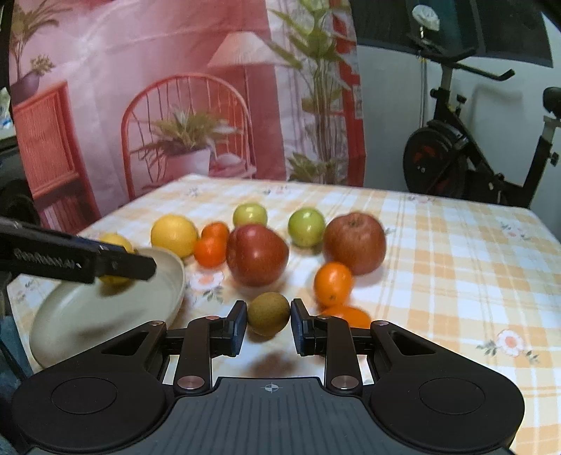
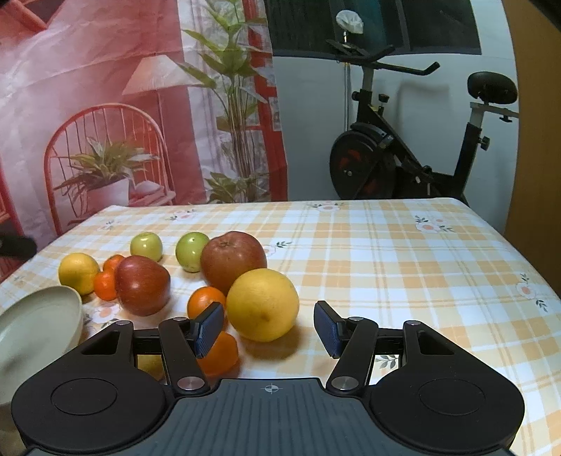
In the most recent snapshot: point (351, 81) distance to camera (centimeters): 138.7
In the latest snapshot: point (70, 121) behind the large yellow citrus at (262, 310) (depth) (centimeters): 35.5
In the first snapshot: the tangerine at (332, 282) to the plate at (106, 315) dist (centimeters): 23.3
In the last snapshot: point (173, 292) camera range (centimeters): 27.6
